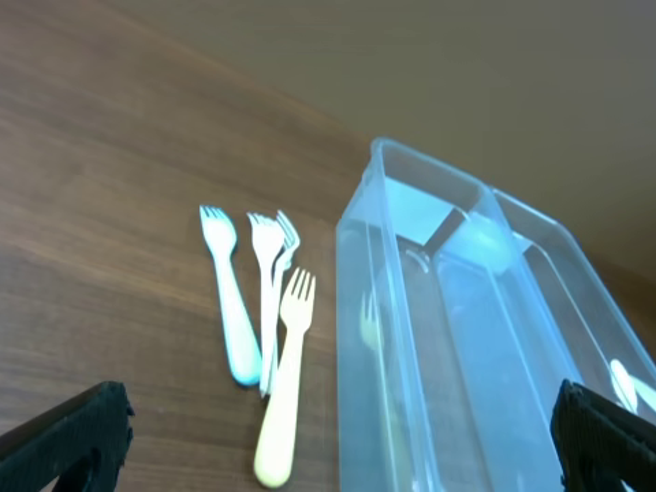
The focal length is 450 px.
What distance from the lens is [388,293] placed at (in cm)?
26.9

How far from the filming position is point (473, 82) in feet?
1.911

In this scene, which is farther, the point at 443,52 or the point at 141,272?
the point at 443,52

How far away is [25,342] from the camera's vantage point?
9.15 inches

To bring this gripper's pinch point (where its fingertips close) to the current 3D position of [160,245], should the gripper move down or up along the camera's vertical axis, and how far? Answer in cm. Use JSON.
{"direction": "up", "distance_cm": 3.4}

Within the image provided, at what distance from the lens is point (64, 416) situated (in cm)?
7.7

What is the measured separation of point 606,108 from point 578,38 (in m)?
0.122

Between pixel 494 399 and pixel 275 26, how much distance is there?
1.539ft

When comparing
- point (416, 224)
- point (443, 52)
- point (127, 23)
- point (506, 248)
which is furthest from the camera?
point (443, 52)

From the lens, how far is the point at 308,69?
568mm

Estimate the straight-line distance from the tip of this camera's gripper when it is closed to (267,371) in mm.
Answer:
196

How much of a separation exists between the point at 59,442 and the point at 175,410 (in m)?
0.185

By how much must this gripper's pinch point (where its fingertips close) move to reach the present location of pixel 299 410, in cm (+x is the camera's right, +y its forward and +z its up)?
(-2.0, 18.9, -7.1)

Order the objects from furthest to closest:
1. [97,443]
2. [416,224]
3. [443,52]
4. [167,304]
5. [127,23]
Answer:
[443,52]
[127,23]
[416,224]
[167,304]
[97,443]

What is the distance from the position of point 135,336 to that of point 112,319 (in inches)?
0.68

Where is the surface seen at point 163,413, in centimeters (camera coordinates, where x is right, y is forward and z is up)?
(-8.9, 24.1, -9.1)

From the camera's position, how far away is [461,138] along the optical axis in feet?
2.106

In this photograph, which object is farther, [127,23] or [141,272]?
[127,23]

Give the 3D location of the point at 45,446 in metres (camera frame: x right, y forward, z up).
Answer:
(-0.045, 0.071, -0.032)

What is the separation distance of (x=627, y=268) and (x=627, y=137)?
1.023 ft

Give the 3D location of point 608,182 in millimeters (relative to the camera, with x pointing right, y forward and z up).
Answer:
(455, 699, 103)

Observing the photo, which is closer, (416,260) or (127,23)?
(416,260)

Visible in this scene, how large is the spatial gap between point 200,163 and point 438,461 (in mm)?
314

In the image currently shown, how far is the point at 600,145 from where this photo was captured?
65.3 centimetres

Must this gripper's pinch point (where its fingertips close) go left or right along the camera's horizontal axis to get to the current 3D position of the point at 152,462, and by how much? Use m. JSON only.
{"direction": "left", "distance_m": 0.090}

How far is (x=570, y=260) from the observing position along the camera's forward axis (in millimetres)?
462

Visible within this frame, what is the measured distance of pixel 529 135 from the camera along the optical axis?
2.100 ft
